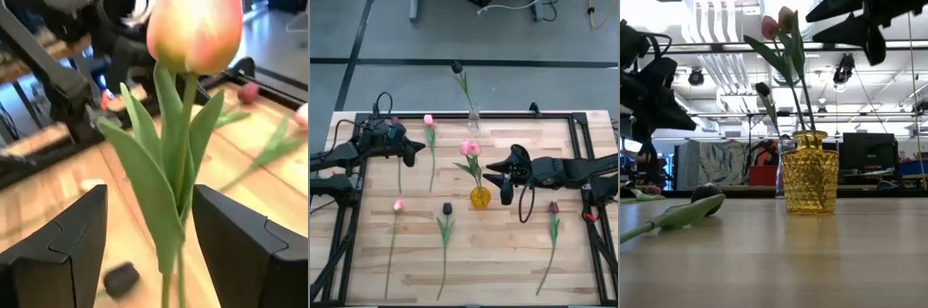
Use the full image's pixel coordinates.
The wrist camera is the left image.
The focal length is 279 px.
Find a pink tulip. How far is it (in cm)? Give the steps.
Location: (194, 31)
Opposite edges: (146, 37), (240, 37)
Apparent size = 240 - 146 = 94 px
Physical size ≈ 4.7 cm
Depth = focal length * physical size / apparent size = 279 * 4.7 / 94 = 13.9 cm
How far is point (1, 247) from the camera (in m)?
0.48
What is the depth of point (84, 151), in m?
0.63
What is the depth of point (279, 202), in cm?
37.8
